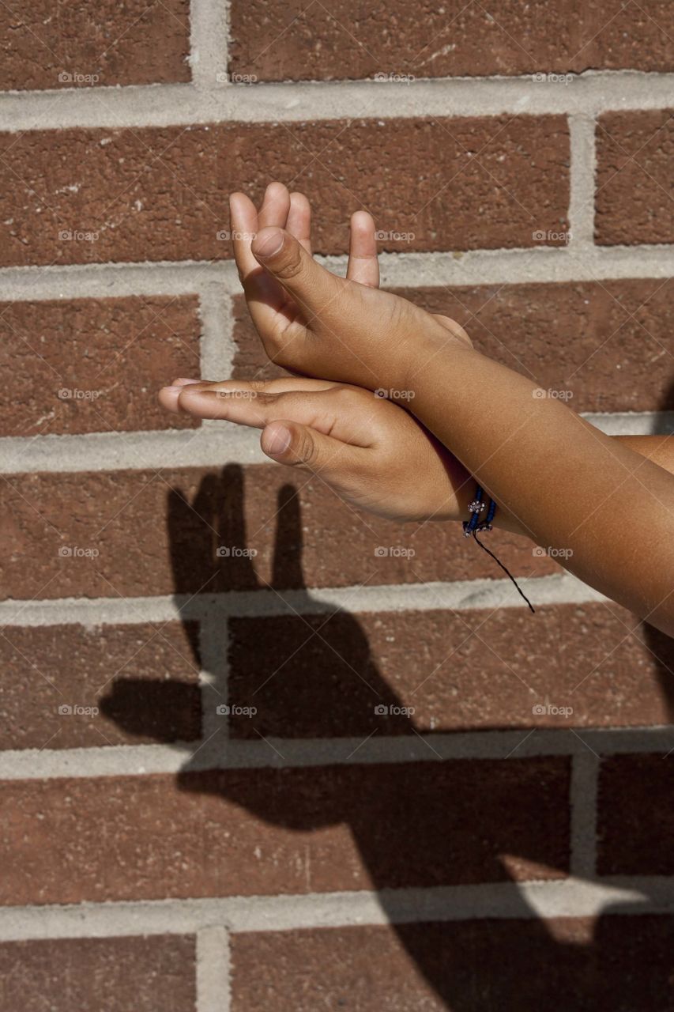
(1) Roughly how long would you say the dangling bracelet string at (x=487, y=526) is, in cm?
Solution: 5.4 cm
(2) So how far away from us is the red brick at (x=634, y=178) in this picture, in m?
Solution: 0.562 m
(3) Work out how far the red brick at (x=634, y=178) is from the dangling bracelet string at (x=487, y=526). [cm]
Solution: 18.2 cm
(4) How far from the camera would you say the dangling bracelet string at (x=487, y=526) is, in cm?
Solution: 50.2 cm
